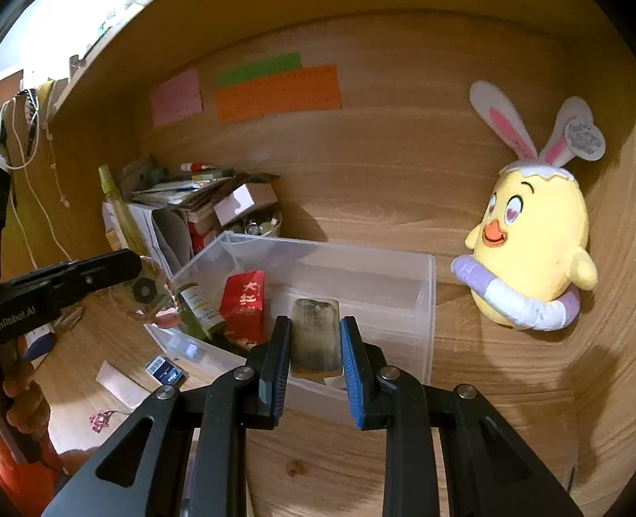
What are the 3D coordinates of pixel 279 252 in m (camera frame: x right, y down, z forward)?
(-0.046, -0.007, 0.305)

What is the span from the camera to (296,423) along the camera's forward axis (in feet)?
0.612

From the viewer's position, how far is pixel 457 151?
0.272 m

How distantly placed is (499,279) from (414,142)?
20.1cm

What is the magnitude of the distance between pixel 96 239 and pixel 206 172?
0.290 meters

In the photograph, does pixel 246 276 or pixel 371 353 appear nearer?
pixel 371 353

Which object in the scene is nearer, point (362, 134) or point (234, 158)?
point (362, 134)

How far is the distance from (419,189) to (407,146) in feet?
0.202

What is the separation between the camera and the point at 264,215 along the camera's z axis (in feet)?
1.272

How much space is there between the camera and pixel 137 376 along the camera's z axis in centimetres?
22.4

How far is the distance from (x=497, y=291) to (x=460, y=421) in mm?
174

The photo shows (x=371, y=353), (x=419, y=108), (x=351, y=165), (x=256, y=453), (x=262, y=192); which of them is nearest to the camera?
(x=371, y=353)

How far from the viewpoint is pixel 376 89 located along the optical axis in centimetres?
26.6

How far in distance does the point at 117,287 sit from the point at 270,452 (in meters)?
0.172

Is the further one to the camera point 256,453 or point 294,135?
point 294,135

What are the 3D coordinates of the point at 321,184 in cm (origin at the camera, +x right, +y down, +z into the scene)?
(0.5, -11.1, 37.2)

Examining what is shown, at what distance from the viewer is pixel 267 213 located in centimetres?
39.2

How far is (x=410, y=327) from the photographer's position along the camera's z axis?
0.260 meters

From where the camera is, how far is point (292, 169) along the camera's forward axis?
373mm

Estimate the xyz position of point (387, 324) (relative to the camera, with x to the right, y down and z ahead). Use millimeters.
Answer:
(77, 72, 270)

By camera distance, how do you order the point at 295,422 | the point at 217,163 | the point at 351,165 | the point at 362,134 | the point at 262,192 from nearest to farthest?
the point at 295,422
the point at 362,134
the point at 351,165
the point at 262,192
the point at 217,163

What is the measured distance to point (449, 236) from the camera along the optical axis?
340mm

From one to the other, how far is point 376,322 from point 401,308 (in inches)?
1.44
